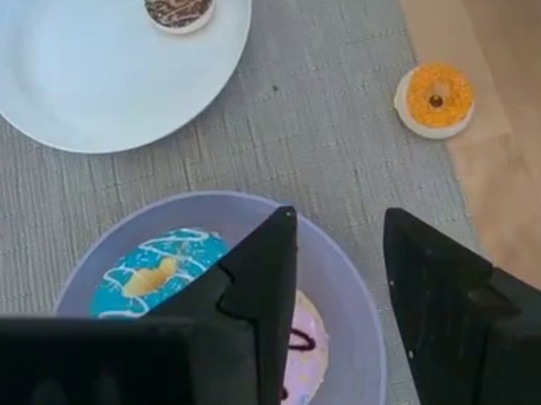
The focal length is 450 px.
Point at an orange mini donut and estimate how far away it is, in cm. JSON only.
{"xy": [435, 91], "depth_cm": 29.4}
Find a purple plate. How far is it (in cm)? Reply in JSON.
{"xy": [228, 213], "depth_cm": 28.5}
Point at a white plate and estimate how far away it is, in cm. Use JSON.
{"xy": [97, 82], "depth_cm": 32.4}
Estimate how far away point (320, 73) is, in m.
0.32
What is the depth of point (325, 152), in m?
0.31
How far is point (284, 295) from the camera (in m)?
0.08
